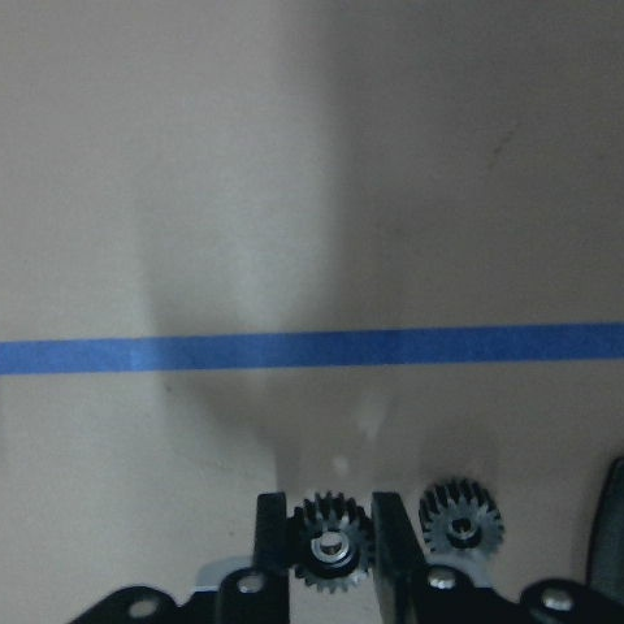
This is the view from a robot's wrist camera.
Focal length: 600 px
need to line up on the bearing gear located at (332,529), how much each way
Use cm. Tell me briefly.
0.0 cm right and 0.4 cm up, roughly.
